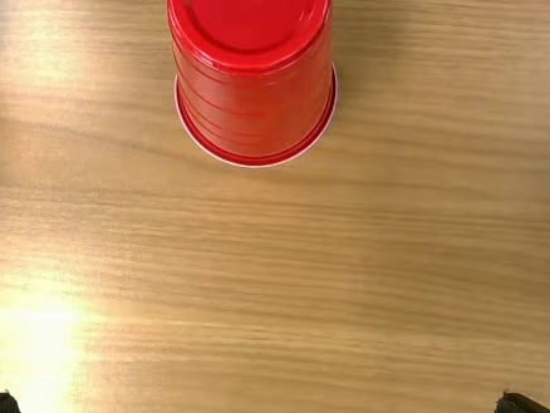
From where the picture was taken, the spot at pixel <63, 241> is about 11.4 inches away.
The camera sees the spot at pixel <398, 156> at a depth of 11.8 inches.
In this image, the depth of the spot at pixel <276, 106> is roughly 8.8 inches.
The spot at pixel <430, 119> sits 11.9 inches from the camera.
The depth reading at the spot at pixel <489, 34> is 12.1 inches.
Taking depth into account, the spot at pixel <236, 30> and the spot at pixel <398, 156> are 5.8 inches apart.
